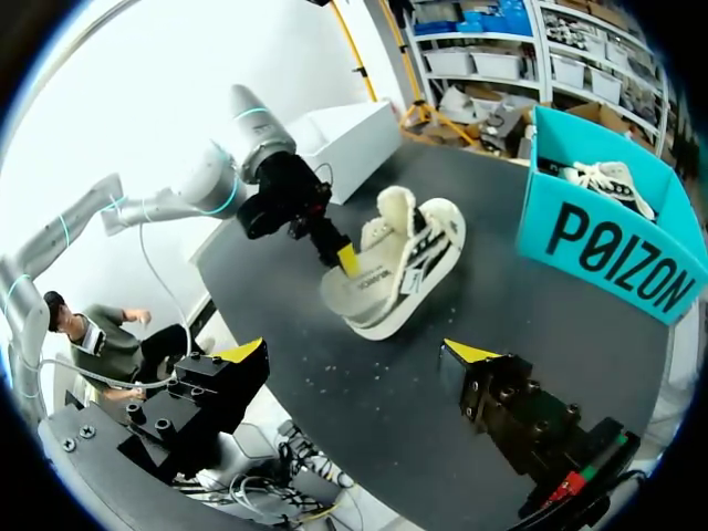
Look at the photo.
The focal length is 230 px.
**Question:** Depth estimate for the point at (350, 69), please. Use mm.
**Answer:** about 1598 millimeters

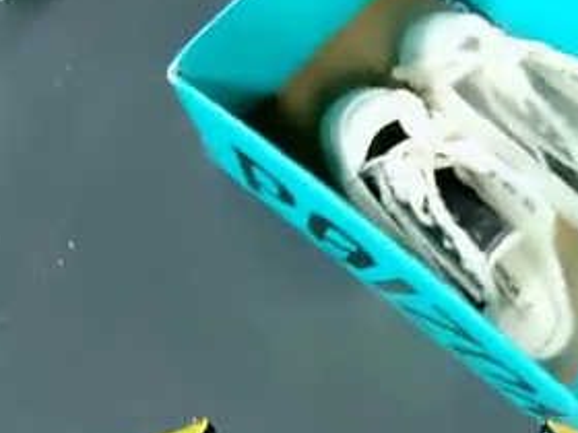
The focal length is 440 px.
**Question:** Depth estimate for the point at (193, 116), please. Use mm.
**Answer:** about 258 millimeters

